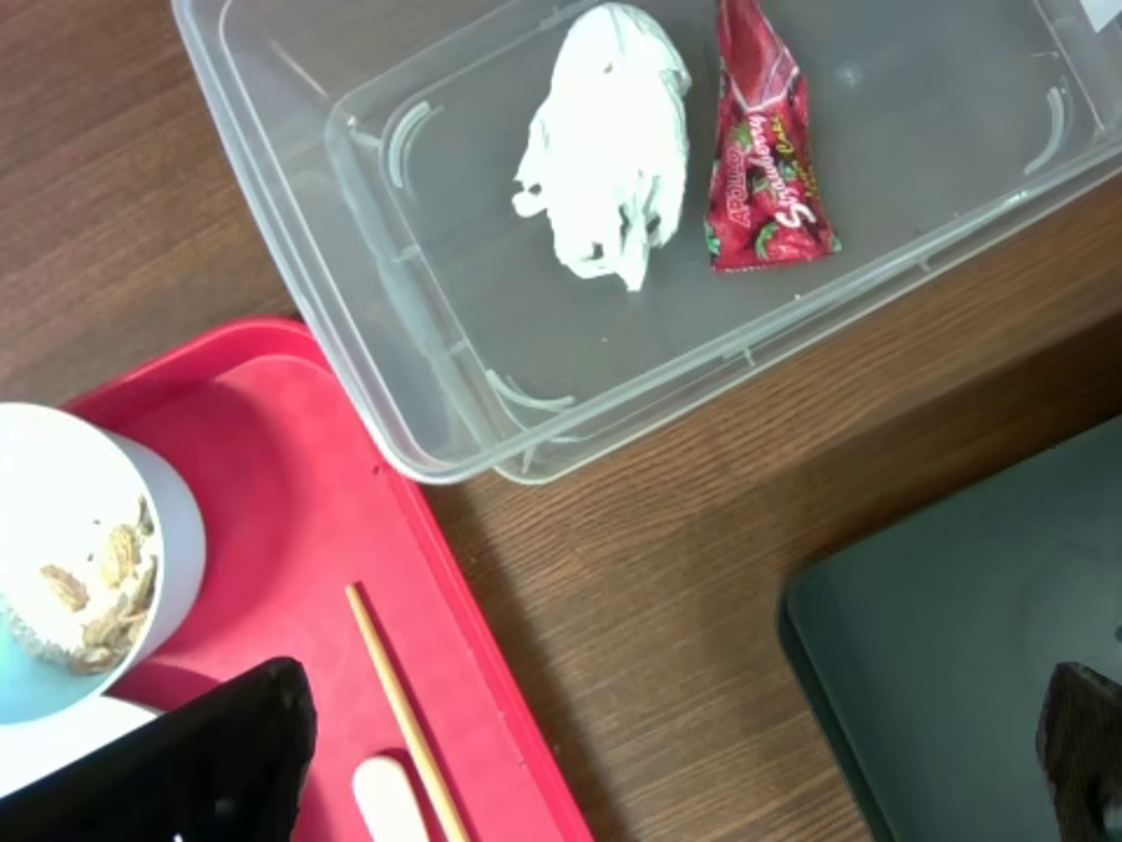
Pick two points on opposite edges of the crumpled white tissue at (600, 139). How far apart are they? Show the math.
Actual span ≈ 6.5 cm
Endpoints: (530, 120), (688, 164)
Span in the image = √((688 - 530)² + (164 - 120)²) = 164 px
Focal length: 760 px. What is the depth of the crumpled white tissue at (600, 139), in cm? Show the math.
Depth = focal length × actual span / span in the image = 760 × 6.5 / 164 = 30.1 cm
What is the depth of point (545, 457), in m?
0.321
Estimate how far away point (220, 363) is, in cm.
32.1
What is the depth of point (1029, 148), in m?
0.326
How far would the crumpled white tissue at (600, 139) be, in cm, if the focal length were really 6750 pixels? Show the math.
Depth = focal length × actual span / span in the image = 6750 × 6.5 / 164 = 267.5 cm
